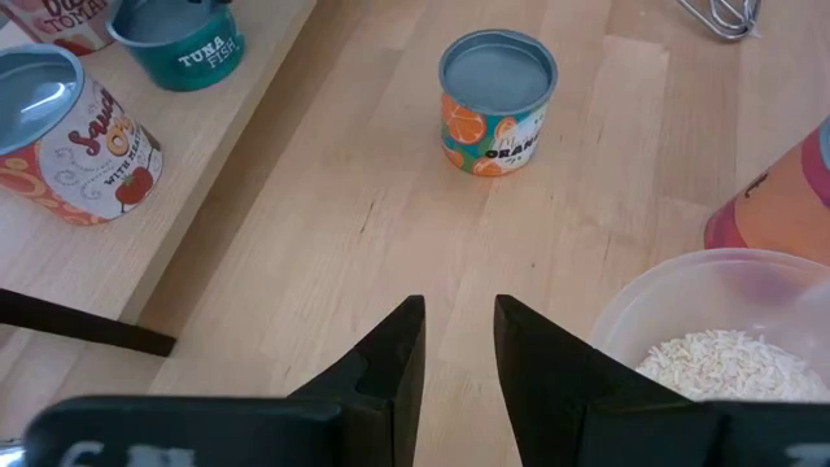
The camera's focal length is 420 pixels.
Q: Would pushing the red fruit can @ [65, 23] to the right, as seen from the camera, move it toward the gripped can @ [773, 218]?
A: yes
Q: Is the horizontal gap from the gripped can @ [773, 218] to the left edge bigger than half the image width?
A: yes
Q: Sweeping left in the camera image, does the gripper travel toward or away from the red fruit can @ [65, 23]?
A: toward
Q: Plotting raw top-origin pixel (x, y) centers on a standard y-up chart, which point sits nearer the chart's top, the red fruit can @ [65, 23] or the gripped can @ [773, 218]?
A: the gripped can
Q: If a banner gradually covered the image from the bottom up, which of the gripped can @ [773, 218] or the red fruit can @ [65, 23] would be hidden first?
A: the gripped can
